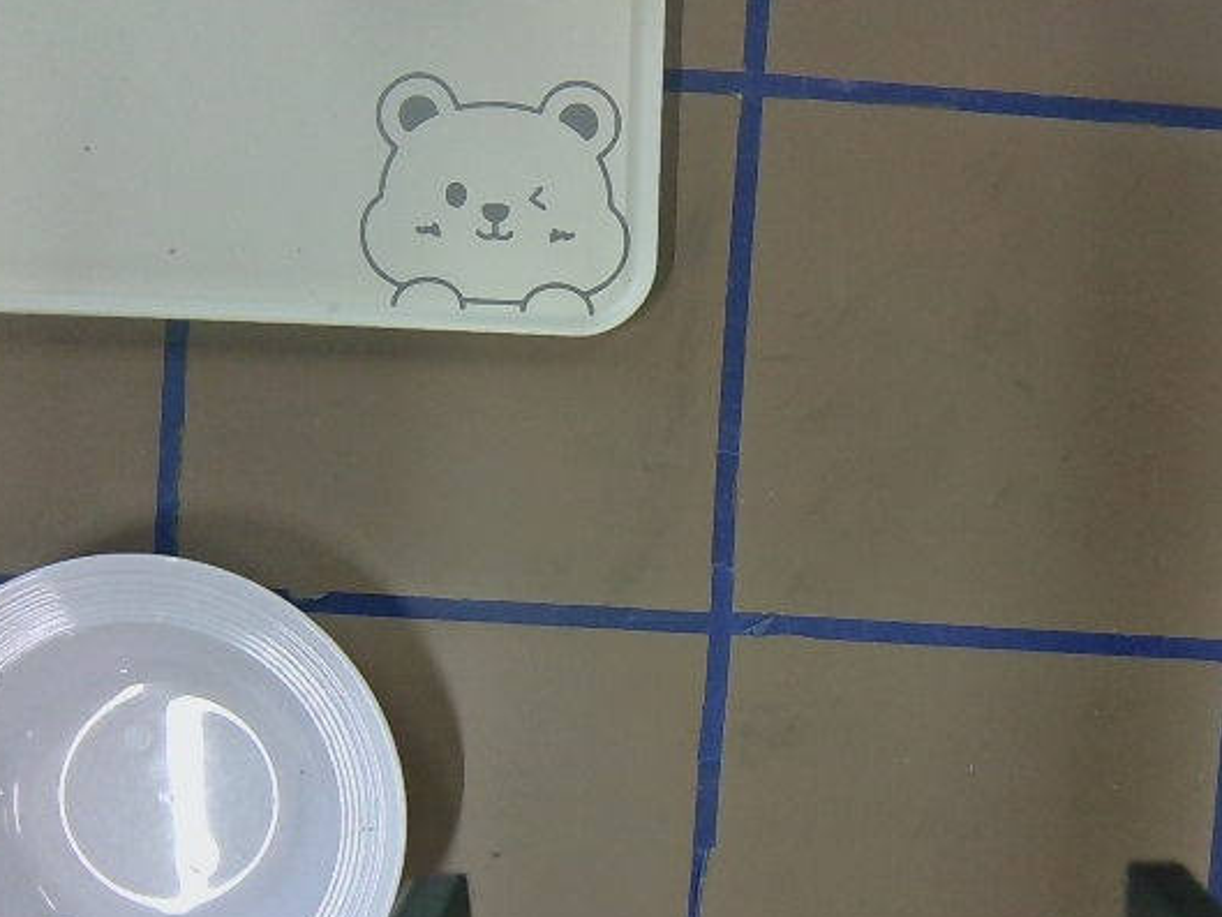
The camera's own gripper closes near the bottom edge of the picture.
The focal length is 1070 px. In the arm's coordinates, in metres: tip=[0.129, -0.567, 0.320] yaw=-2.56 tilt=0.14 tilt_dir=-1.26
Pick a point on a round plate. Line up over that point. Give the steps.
Round plate: at (185, 784)
Where the gripper would land: (714, 653)
Error right in the image ≈ -0.235 m
Error up in the image ≈ -0.051 m
Image right, in the arm's axes = (cos(yaw), sin(yaw)) = (cos(-2.56), sin(-2.56)) = (-0.836, -0.549)
Image up, in the arm's axes = (-sin(yaw), cos(yaw)) = (0.549, -0.836)
Move = error right · image right + error up · image up = -0.235 · (-0.836, -0.549) + (-0.051) · (0.549, -0.836) = (0.168, 0.172) m
Target = tip + move = (0.129, -0.567) + (0.168, 0.172) = (0.297, -0.395) m
Length of the move = √(0.168² + 0.172²) = 0.240 m
Already lined up (within 0.02 m)? 0.240 ≥ 0.02, so no
